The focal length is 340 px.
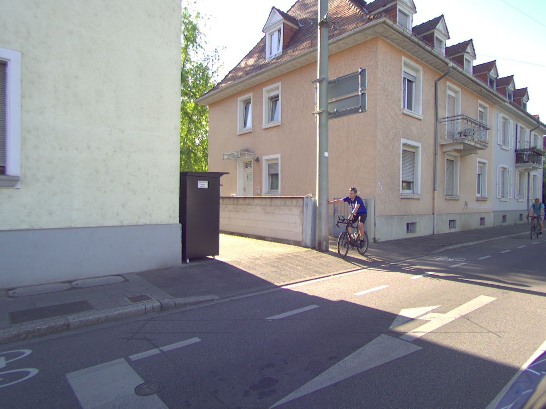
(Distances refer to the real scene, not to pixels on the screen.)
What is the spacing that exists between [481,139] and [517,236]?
4513mm

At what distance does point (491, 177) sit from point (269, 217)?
15.9 metres

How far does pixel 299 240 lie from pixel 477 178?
1343cm

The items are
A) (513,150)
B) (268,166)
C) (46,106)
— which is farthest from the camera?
(513,150)

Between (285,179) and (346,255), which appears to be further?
(285,179)

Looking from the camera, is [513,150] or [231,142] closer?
[231,142]

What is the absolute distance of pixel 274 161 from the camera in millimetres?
16580

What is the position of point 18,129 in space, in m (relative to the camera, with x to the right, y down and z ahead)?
(-4.07, -1.16, 5.29)

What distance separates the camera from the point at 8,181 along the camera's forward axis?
17.0ft

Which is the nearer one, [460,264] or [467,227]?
[460,264]

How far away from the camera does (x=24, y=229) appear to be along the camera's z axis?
5341mm

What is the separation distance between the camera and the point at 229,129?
1917 centimetres

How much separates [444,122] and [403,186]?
421 centimetres

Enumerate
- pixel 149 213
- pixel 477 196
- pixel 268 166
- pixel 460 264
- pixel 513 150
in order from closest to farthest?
pixel 149 213
pixel 460 264
pixel 268 166
pixel 477 196
pixel 513 150

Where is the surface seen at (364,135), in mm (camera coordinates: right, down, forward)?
(3363, -2451, 12582)

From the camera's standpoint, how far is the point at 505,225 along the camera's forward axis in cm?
2104

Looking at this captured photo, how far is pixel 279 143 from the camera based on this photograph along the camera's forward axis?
16.0 meters

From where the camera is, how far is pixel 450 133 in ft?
55.0

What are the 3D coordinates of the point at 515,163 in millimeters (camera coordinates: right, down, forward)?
(16381, -2696, 23324)

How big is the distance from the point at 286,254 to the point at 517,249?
8.09 meters

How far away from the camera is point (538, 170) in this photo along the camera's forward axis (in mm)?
27293

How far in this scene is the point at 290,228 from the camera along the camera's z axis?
1060cm

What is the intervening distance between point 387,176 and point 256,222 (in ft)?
16.9
